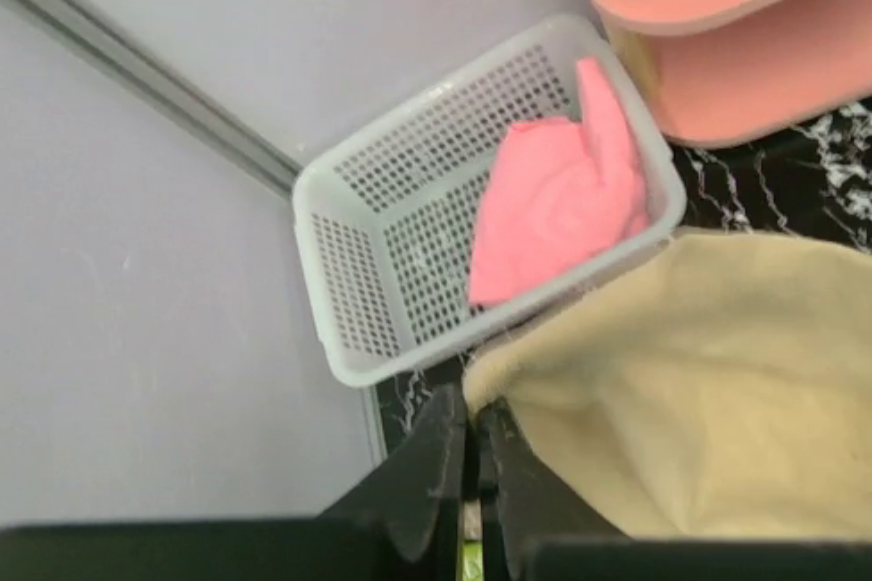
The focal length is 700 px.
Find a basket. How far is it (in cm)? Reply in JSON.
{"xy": [385, 206], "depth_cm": 78.9}
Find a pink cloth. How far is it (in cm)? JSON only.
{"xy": [563, 197], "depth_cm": 65.1}
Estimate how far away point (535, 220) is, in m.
0.663
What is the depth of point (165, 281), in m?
0.569
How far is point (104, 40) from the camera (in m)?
0.567
